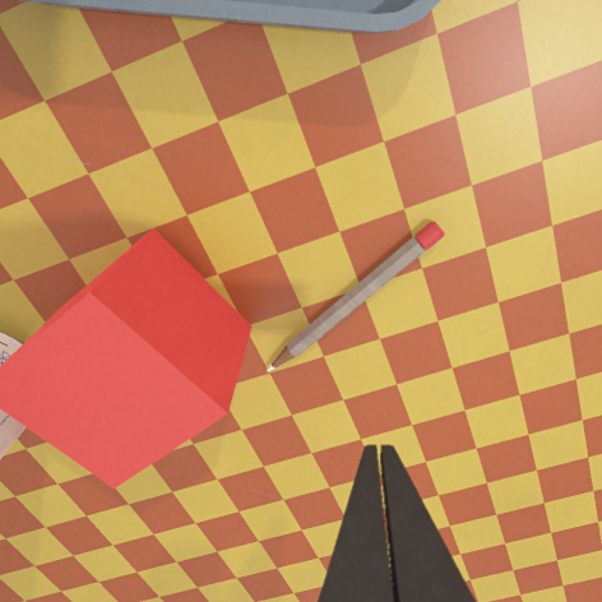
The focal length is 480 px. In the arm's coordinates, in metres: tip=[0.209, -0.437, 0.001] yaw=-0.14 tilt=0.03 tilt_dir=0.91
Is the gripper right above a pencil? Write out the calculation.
Pencil: pixel (361, 292)
Going straight down, the gripper lands at: (356, 279)
Gap right in the picture ≈ 0.001 m
Gap up in the picture ≈ -0.002 m
Picture right, in the arm's axes = (cos(yaw), sin(yaw)) = (cos(-0.14), sin(-0.14)) = (0.990, -0.140)
Picture up, in the arm's axes = (-sin(yaw), cos(yaw)) = (0.140, 0.990)
Move = gap right · picture right + gap up · picture up = 0.001 · (0.990, -0.140) + (-0.002) · (0.140, 0.990) = (0.001, -0.002) m
Goal = tip + move = (0.209, -0.437) + (0.001, -0.002) = (0.210, -0.439) m
Distance to move = √(0.001² + (-0.002)²) = 0.002 m
Lined up (within 0.02 m)? 0.002 < 0.02, so yes
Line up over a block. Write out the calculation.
Block: pixel (126, 364)
Going straight down, the gripper lands at: (356, 279)
Gap right in the picture ≈ -0.078 m
Gap up in the picture ≈ -0.002 m
Picture right, in the arm's axes = (cos(yaw), sin(yaw)) = (cos(-0.14), sin(-0.14)) = (0.990, -0.140)
Picture up, in the arm's axes = (-sin(yaw), cos(yaw)) = (0.140, 0.990)
Move = gap right · picture right + gap up · picture up = -0.078 · (0.990, -0.140) + (-0.002) · (0.140, 0.990) = (-0.077, 0.009) m
Goal = tip + move = (0.209, -0.437) + (-0.077, 0.009) = (0.132, -0.428) m
Distance to move = √((-0.077)² + 0.009²) = 0.078 m
Already lined up (within 0.02 m)? 0.078 ≥ 0.02, so no
